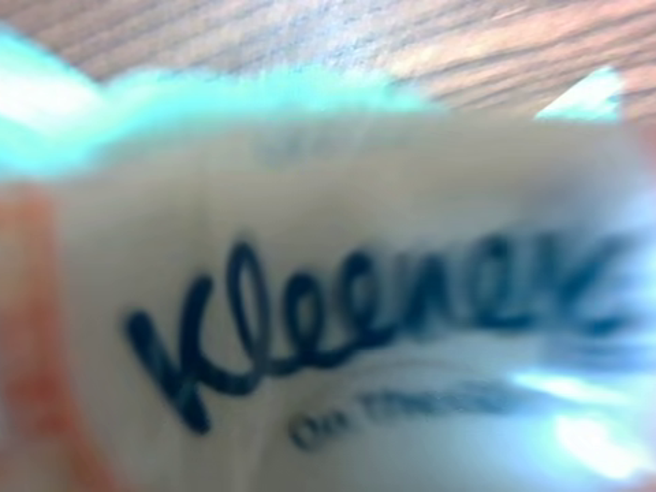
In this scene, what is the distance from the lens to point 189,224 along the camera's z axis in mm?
152

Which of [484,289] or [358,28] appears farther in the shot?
[484,289]

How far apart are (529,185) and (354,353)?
0.088 metres

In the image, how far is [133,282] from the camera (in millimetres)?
152

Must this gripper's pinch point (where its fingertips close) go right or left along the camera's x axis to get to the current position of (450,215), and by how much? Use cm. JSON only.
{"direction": "right", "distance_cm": 4.4}

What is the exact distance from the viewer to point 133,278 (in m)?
0.152

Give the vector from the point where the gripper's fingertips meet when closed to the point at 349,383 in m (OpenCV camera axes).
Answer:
(0.007, 0.016, 0.066)

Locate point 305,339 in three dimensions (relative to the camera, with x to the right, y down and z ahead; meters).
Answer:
(-0.008, 0.034, 0.160)

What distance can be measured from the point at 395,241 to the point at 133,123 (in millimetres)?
96

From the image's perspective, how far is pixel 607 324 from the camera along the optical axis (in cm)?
17.2

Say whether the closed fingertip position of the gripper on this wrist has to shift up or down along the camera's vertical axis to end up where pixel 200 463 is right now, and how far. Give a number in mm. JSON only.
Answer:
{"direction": "down", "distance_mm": 43}

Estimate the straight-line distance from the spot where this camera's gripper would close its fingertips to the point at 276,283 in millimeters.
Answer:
67

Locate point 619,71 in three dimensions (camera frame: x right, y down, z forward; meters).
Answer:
(0.101, -0.060, 0.151)

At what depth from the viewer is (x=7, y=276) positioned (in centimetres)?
14.9

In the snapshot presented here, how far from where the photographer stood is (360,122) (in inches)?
5.89

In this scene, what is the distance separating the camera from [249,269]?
15.5 centimetres

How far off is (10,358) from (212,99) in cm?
11.4

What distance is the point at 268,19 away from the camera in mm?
141

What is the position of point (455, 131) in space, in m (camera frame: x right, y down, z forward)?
(0.044, -0.039, 0.153)

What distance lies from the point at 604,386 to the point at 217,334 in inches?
6.03

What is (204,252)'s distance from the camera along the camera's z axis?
0.502ft

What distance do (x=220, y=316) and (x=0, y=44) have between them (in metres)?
0.109
